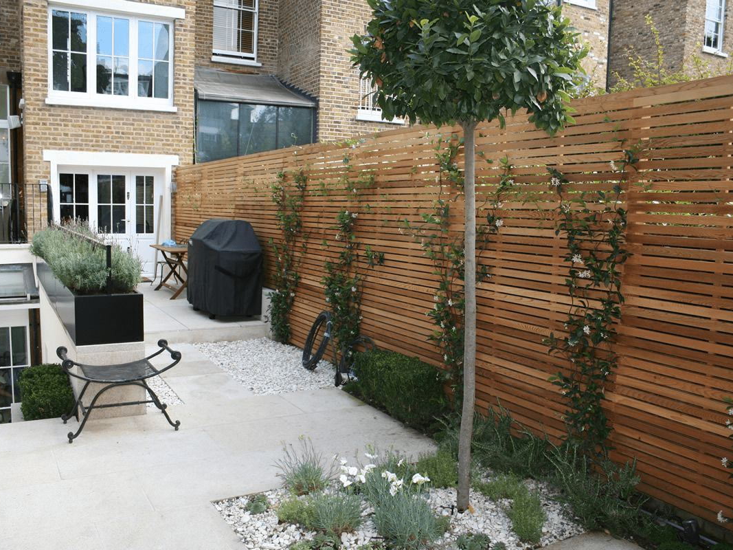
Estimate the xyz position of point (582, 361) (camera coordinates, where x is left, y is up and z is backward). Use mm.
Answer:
(-1419, -571, -4354)

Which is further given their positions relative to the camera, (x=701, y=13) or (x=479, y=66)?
(x=701, y=13)

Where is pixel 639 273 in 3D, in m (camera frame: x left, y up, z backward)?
(-1.66, 0.01, -4.01)

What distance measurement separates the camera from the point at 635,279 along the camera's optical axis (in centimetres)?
403

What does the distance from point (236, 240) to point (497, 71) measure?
6.51 meters

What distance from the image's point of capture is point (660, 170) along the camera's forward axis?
391 cm

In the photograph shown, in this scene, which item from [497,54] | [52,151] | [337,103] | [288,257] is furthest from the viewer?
[337,103]

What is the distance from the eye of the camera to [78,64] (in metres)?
13.3

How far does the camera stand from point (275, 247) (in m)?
9.05

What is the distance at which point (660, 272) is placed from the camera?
3896 mm

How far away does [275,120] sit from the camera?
15.2 metres

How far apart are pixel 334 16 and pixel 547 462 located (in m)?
13.0

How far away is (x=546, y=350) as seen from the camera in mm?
4699

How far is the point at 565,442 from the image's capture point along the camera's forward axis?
14.5 ft

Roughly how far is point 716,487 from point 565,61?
2461 mm

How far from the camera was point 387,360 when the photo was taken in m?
5.93

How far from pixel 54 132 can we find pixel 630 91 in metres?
12.1

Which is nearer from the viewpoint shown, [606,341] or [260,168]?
[606,341]

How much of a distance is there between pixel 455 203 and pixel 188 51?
10478 millimetres

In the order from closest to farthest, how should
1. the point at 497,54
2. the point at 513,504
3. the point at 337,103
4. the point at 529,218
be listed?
1. the point at 497,54
2. the point at 513,504
3. the point at 529,218
4. the point at 337,103

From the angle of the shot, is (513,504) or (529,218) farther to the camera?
(529,218)

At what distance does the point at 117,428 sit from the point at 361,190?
11.0 feet

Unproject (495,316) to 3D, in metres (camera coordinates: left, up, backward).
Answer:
(-1.01, -0.32, -5.16)
